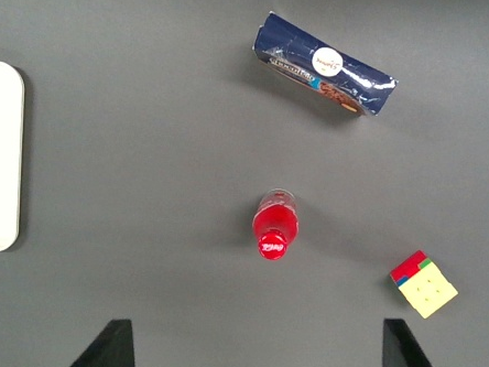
> what is distance of the bottle to the camera
Use cm. Just the number.
45.5
> distance left right from fingers to the bottle? Use cm. Just the number. Count right as positive.
0.4
